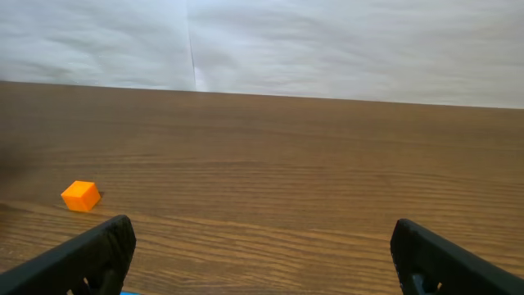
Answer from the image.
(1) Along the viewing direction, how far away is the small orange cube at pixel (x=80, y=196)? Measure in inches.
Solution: About 12.6 inches from the camera.
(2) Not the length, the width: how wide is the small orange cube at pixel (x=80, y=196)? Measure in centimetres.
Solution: roughly 4.0 centimetres
